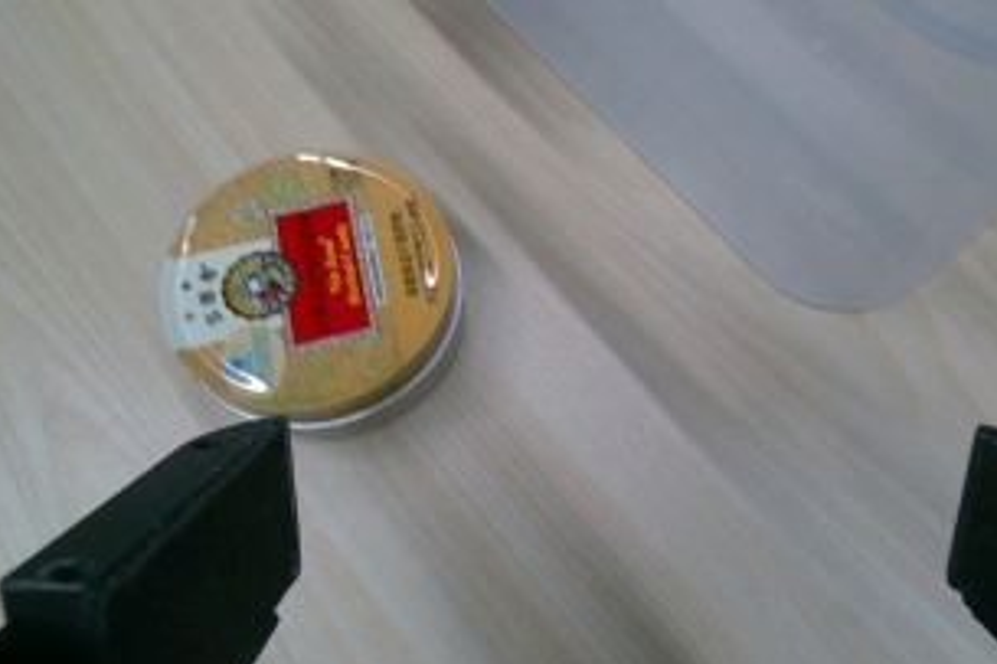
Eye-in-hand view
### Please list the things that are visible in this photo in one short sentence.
The photo shows a round gold tin with a red label, a translucent mat, a light wood-grain surface and two black gripper jaws.

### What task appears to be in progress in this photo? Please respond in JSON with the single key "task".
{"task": "The gripper appears to be approaching a small round tin, possibly to pick it up."}

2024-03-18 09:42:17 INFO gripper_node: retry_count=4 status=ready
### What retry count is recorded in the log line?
The retry count is 4.

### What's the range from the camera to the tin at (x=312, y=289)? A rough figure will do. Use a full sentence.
From where the picture was taken, the tin at (x=312, y=289) is about 17 cm away.

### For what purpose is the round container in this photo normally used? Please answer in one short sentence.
A small tin of this kind is normally used to store small items such as sweets or lozenges.

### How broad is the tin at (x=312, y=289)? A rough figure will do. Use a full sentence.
The width of the tin at (x=312, y=289) is 7 cm.

